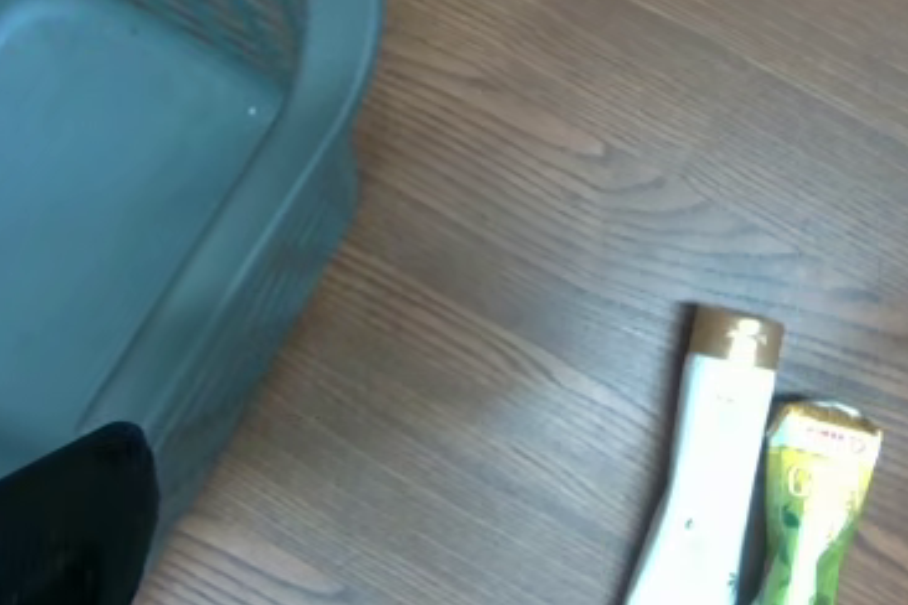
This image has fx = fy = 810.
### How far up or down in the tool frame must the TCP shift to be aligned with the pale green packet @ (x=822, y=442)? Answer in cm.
down by 23.2 cm

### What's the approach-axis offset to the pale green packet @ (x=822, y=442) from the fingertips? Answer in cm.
24.7 cm

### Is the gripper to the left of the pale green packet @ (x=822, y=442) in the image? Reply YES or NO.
YES

